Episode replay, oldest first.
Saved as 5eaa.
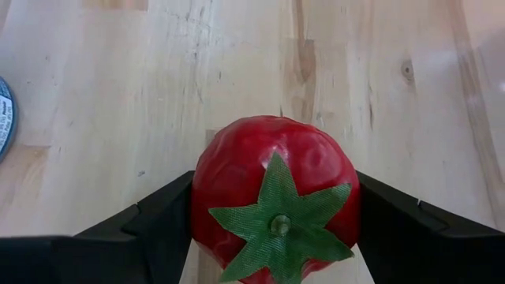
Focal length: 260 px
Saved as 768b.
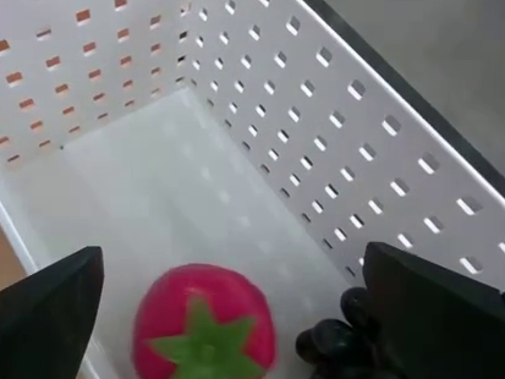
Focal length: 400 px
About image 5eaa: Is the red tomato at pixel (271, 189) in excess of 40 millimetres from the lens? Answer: Yes
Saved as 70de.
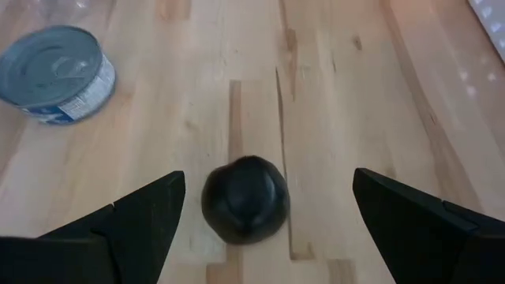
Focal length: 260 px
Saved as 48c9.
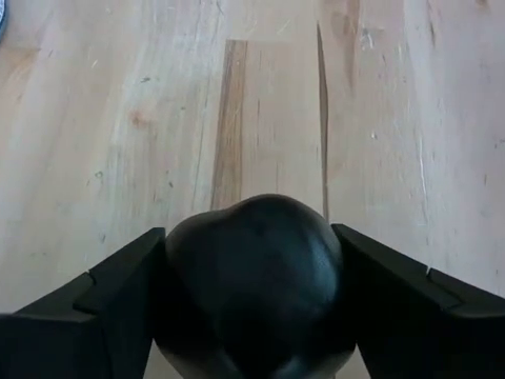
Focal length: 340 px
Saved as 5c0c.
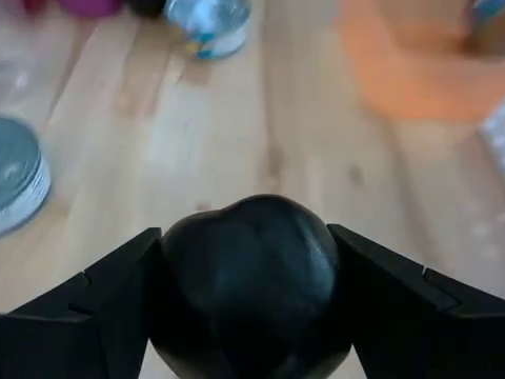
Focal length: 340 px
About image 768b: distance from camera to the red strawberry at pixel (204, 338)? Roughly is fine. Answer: The red strawberry at pixel (204, 338) sits about 138 millimetres away.
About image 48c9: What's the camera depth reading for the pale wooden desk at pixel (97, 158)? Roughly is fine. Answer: Roughly 134 millimetres from the viewpoint.
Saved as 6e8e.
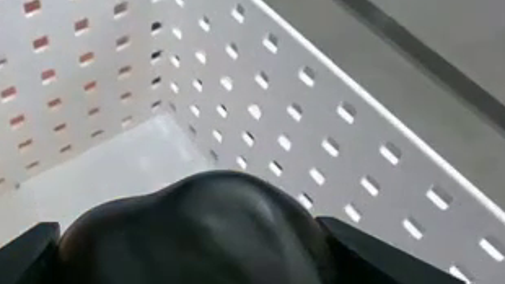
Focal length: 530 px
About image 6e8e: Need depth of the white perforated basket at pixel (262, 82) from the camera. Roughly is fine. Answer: The white perforated basket at pixel (262, 82) sits about 221 millimetres away.
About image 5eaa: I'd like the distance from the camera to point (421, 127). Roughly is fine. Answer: I'd say 156 millimetres.
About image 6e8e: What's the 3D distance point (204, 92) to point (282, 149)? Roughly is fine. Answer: Roughly 55 millimetres in a straight line.
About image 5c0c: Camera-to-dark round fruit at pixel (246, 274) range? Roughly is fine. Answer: Looks like 74 millimetres.
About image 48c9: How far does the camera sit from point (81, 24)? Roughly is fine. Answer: Approximately 158 millimetres.
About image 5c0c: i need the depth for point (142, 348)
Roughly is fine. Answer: 82 millimetres, roughly.
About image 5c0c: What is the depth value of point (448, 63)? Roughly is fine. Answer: I'd estimate 398 millimetres.
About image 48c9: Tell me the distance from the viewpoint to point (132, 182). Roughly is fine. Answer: 131 millimetres.
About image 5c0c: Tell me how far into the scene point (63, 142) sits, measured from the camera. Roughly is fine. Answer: It's about 260 millimetres away.
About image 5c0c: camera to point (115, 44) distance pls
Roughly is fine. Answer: That's 336 millimetres.
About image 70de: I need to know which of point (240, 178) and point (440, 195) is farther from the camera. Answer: Point (440, 195).
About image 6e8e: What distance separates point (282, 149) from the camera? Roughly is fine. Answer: 231 millimetres, roughly.
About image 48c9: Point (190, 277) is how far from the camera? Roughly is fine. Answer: Close to 76 millimetres.
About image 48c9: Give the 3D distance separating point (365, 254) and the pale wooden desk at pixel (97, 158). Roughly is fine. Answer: I'd say 105 millimetres.
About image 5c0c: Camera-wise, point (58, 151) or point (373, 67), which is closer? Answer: Point (58, 151) is the nearer one.
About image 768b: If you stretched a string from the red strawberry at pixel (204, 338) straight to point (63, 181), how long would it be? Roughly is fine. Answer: 148 millimetres or so.
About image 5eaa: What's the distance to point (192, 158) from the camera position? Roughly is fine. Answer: Its depth is about 145 millimetres.
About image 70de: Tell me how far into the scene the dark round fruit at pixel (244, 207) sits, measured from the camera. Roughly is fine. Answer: Around 142 millimetres.
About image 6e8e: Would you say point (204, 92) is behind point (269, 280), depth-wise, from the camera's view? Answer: Yes
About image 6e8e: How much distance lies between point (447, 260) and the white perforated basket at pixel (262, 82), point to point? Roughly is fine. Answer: Straight line: 93 millimetres.
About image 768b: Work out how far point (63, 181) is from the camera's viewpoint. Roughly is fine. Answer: Close to 233 millimetres.
